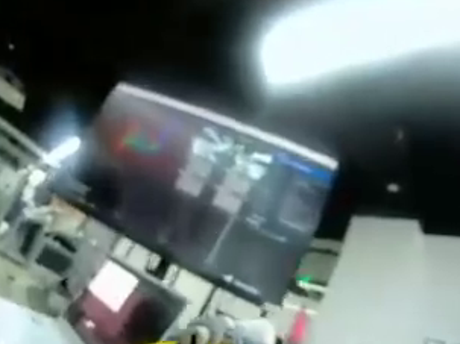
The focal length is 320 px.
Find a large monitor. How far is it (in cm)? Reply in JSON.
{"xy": [207, 206], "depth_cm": 67.2}
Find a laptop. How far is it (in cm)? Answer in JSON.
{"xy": [110, 297], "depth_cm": 72.4}
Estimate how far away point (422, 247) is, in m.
2.328
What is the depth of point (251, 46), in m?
2.016
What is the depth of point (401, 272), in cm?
236.8
